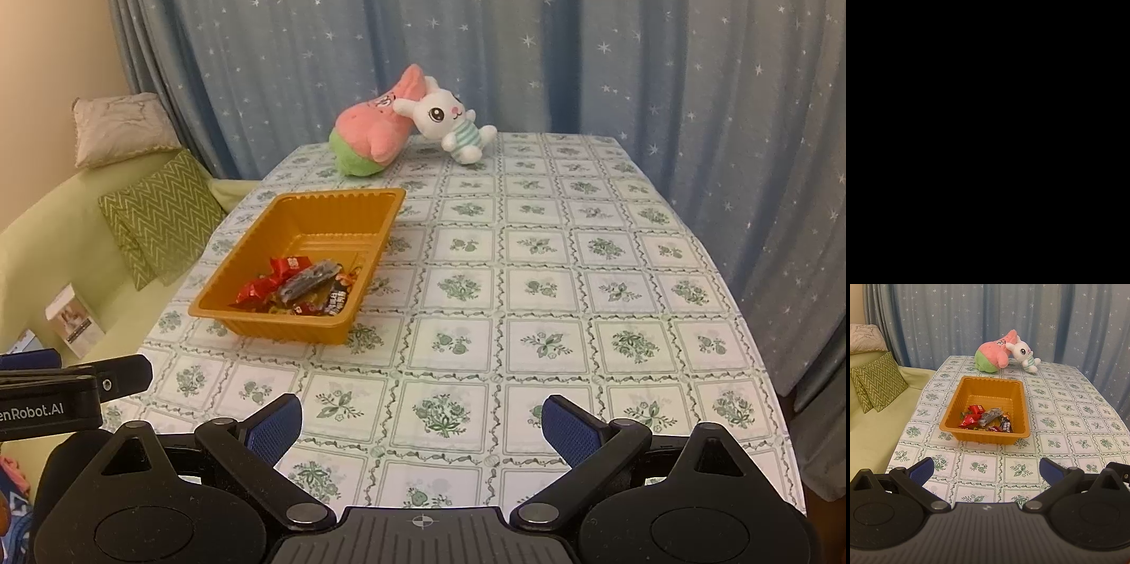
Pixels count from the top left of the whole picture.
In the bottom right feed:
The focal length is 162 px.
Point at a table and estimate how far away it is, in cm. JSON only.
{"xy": [1067, 416], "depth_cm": 50.9}
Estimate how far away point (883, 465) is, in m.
0.74
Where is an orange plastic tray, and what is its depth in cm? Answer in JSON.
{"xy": [987, 386], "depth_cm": 56.1}
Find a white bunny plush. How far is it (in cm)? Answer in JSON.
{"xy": [1025, 355], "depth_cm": 67.9}
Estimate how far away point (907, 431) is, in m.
0.44
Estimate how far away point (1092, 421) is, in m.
0.49
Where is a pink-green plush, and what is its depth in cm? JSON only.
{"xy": [994, 356], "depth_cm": 65.0}
